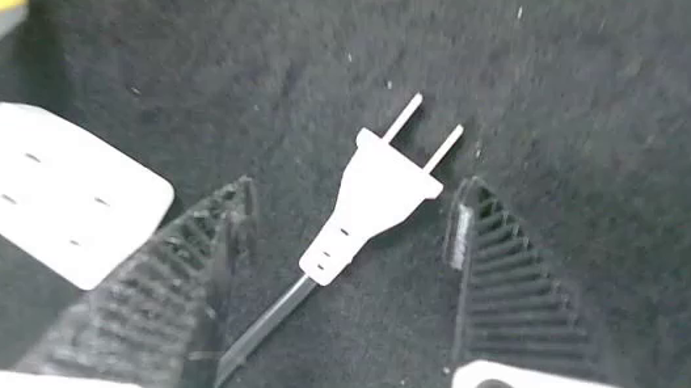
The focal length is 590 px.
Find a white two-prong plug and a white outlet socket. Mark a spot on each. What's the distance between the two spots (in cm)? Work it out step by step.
White two-prong plug: at (382, 194), depth ≈ 15.6 cm
White outlet socket: at (62, 192), depth ≈ 15.1 cm
Offset across the image ≈ 8.2 cm
Depth offset = 15.6 - 15.1 = 0.5 cm
Total distance = sqrt(offset across the image^2 + depth offset^2) = sqrt(8.2^2 + 0.5^2) = 8.2 cm
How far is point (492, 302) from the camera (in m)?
0.096
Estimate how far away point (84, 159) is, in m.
0.154
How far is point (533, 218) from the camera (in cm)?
15.5
